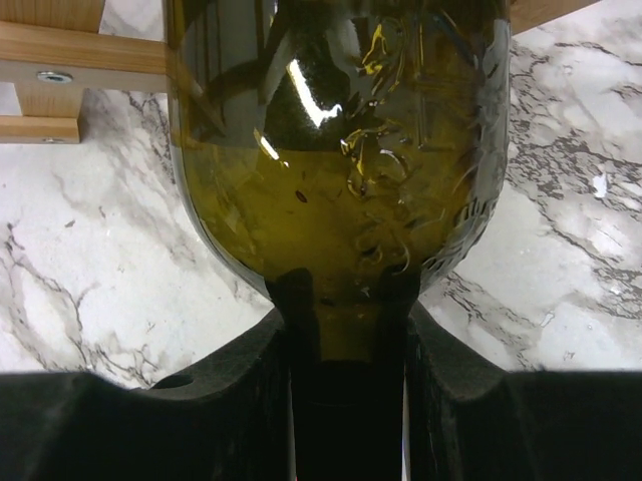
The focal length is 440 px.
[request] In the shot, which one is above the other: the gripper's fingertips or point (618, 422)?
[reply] In the shot, the gripper's fingertips are above point (618, 422).
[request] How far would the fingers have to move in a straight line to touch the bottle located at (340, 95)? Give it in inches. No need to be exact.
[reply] roughly 3 in
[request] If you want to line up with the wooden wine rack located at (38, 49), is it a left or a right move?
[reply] Left, I think.
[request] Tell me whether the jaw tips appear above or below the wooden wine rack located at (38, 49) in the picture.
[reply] The jaw tips appear below the wooden wine rack located at (38, 49) in the picture.
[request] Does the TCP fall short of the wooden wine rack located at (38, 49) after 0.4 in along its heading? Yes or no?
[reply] Yes.
